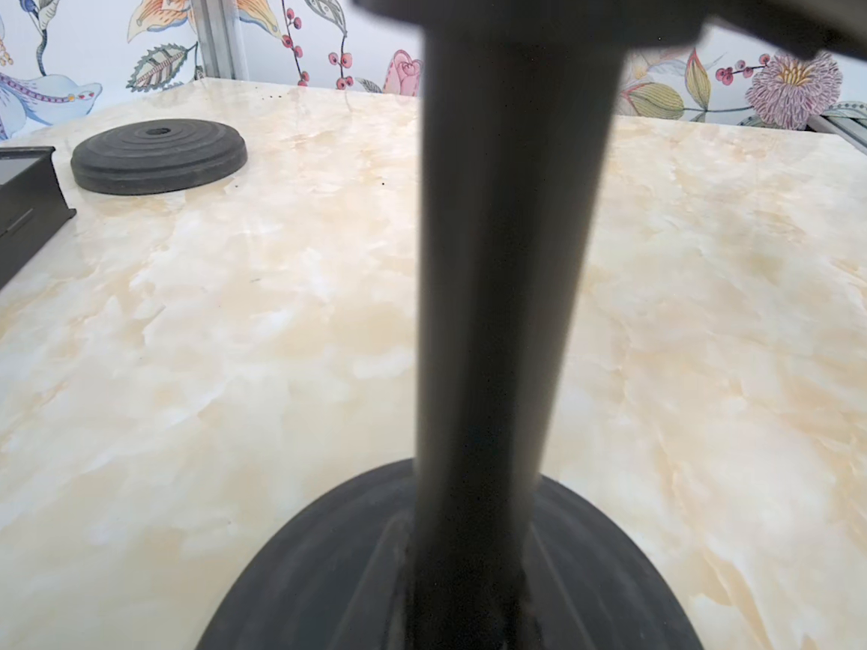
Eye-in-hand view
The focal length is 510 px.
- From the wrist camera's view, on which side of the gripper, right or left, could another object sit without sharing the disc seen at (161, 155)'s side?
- right
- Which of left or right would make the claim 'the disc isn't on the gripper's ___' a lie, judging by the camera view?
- left
